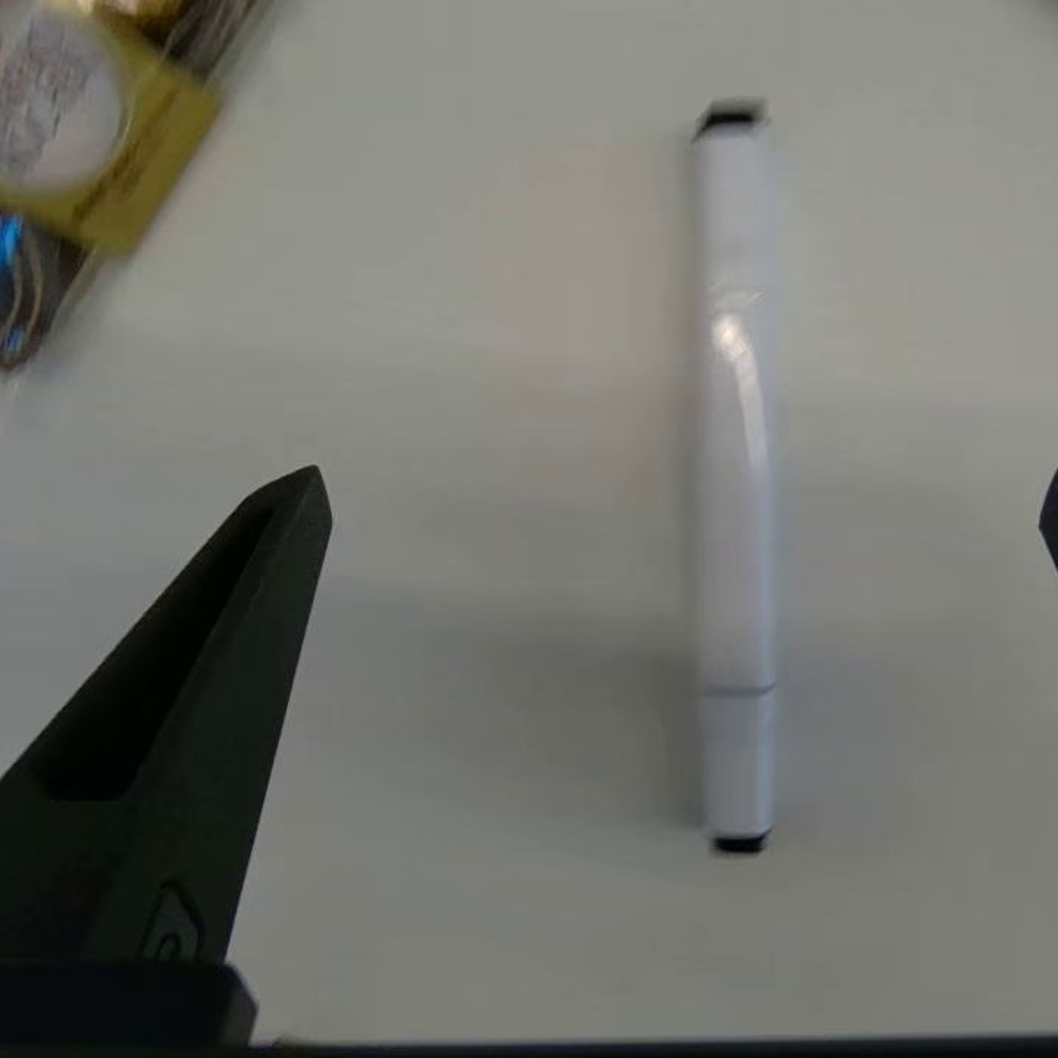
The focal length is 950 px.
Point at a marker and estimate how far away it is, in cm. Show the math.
Position in the image: (726, 149)
Edges: (732, 103), (737, 852)
Span in pixels = sqrt((737 - 732)^2 + (852 - 103)^2) = 749 px
True span: about 15.9 cm
Distance from the camera = focal length * true span / span in pixels = 950 * 15.9 / 749 = 20.2 cm
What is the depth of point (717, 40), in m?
0.20
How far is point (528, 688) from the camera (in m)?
0.22
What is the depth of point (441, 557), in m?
0.22
